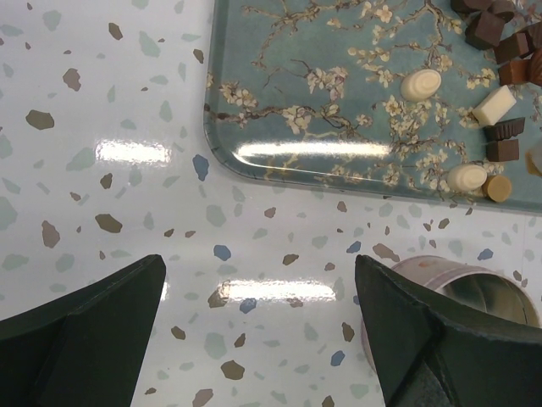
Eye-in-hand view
Question: Find the real distance, not the image one, between pixel [47, 315] and pixel [343, 77]. (Unit: cm) A rough figure will do. Answer in JSON.
Answer: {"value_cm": 28}

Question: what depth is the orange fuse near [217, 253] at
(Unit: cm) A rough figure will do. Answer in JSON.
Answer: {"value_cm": null}

Question: At which pixel can you see the blue floral tray, and how far away, in cm? Answer in JSON.
Answer: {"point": [339, 161], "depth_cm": 29}

Question: Can you tell how far pixel [213, 373] is from the camera, in cm? A rough figure will do. Answer in JSON.
Answer: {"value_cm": 28}

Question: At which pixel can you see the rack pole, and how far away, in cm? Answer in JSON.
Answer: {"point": null, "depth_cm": null}

